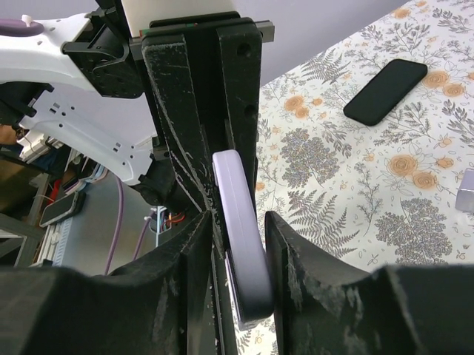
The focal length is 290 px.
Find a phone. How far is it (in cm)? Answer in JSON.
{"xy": [401, 75], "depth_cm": 52.9}
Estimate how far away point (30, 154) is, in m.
1.288
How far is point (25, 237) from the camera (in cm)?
209.2
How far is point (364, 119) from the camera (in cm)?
52.1
